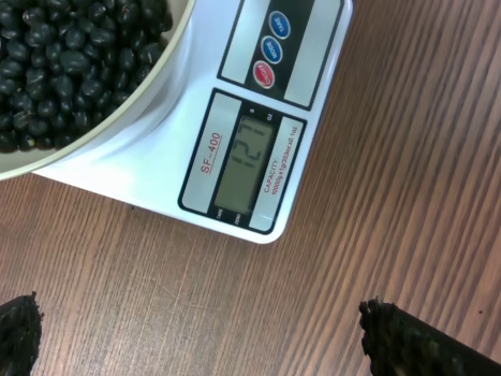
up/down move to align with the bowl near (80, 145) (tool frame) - up by 38 mm
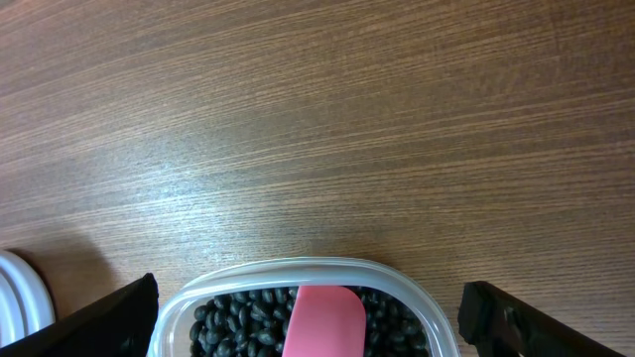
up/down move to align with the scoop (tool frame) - down by 51 mm
